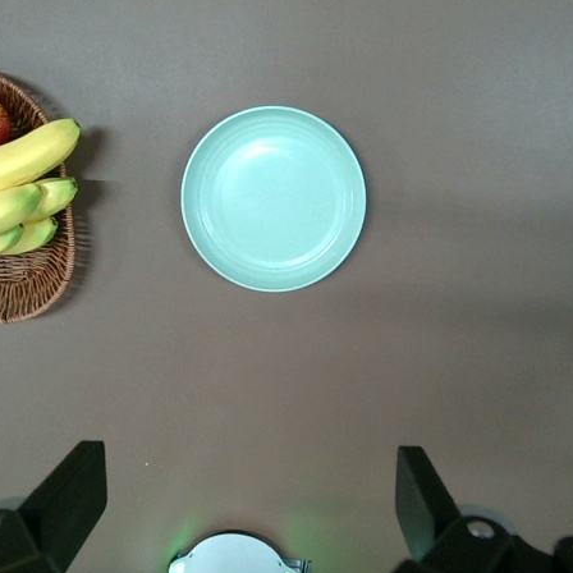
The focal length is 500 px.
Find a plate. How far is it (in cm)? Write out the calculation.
Pixel: (274, 195)
Endpoints: (180, 198), (365, 198)
Apparent size = 365 - 180 = 185 px
True size ≈ 19.8 cm
Distance from the camera = focal length × true size / apparent size = 500 × 19.8 / 185 = 53.5 cm
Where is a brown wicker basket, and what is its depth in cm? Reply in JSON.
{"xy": [1, 288], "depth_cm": 58.9}
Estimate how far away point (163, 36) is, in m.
0.510
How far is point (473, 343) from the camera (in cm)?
59.7
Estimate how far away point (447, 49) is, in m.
0.503
